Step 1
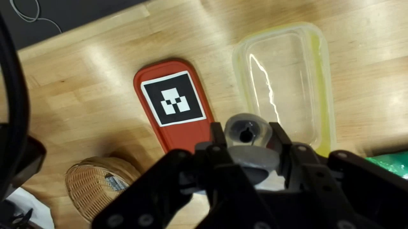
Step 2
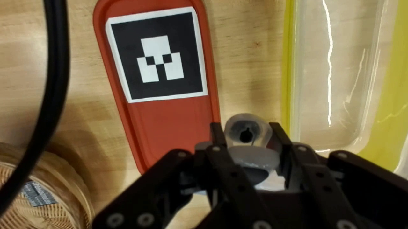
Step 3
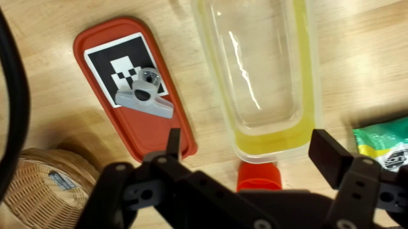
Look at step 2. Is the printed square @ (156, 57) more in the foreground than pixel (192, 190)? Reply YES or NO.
NO
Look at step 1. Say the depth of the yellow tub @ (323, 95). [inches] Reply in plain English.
I'd say 14.6 inches.
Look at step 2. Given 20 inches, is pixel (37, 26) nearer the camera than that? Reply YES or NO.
YES
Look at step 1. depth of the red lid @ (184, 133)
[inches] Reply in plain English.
About 17.7 inches.
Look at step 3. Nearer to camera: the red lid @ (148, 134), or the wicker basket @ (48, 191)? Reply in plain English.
Should be the red lid.
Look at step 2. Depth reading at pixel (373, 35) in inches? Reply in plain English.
That's 9.4 inches.
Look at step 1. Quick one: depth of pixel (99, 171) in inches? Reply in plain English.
Roughly 20.0 inches.
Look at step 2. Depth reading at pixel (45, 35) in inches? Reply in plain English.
I'd say 10.0 inches.
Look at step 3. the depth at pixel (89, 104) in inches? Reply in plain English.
Somewhere near 14.8 inches.
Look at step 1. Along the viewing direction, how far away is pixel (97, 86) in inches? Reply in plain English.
About 17.2 inches.
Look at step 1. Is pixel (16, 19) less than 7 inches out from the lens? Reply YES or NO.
NO
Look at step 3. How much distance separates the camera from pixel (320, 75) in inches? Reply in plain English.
I'd estimate 12.7 inches.
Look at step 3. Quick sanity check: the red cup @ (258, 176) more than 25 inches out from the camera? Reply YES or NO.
NO
